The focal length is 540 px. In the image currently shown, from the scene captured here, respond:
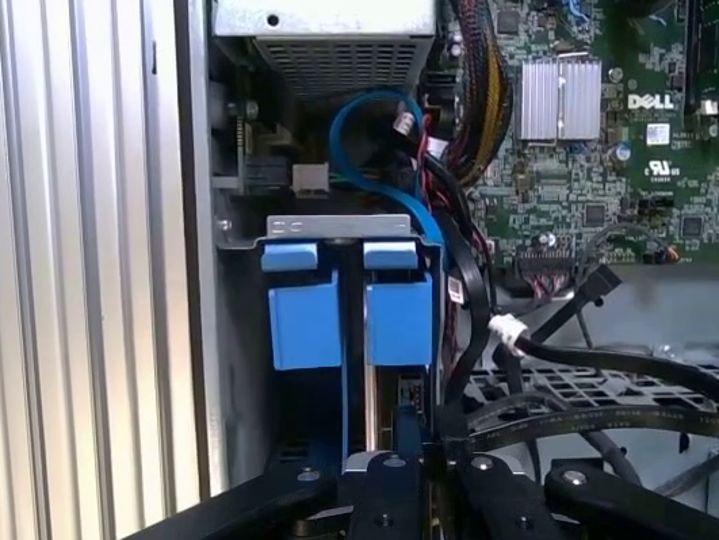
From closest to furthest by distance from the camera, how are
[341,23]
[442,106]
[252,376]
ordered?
1. [341,23]
2. [252,376]
3. [442,106]

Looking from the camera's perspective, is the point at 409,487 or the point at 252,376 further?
the point at 252,376

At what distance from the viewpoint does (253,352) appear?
0.704 ft

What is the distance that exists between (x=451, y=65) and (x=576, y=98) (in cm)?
7.0

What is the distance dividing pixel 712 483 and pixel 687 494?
0.038 feet

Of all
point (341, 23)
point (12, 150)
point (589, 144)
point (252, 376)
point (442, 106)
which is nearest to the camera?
point (341, 23)

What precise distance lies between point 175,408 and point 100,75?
20.2 cm

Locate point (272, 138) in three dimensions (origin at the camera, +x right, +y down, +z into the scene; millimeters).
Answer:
(-31, -48, 196)

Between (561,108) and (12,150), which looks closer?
(561,108)

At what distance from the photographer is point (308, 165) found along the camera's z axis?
214mm

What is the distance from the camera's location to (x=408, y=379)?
0.576 feet

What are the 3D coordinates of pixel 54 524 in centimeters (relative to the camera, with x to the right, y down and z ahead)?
(-19.0, 15.9, 34.1)

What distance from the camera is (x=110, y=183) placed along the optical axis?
0.32 metres

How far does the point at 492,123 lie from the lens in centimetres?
22.3

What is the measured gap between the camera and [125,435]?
0.34 metres

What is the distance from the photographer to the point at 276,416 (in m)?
0.27

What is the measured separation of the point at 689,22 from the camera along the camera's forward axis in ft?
0.92

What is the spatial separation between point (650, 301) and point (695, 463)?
0.12 metres

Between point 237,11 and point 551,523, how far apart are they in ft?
0.47

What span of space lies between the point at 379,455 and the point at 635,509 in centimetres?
5.3

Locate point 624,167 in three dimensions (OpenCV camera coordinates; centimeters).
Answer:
(15.0, -5.8, 29.4)

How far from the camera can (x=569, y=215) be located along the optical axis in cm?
29.7
